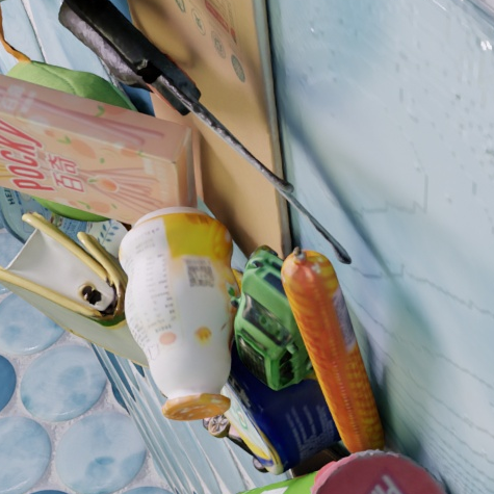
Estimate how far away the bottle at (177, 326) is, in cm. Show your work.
Opposite edges: (172, 208), (194, 421)
Actual span ≈ 11.3 cm
Span in pixels = √((194 − 172)² + (421 − 208)²) = 214 px
Focal length ≈ 950 px
Distance from the camera = focal length × actual span / span in pixels = 950 × 11.3 / 214 = 50.2 cm
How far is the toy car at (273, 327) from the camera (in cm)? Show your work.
Opposite edges: (254, 251), (291, 386)
Actual span ≈ 6.8 cm
Span in pixels = √((291 − 254)² + (386 − 251)²) = 140 px
Distance from the camera = focal length × actual span / span in pixels = 950 × 6.8 / 140 = 46.1 cm
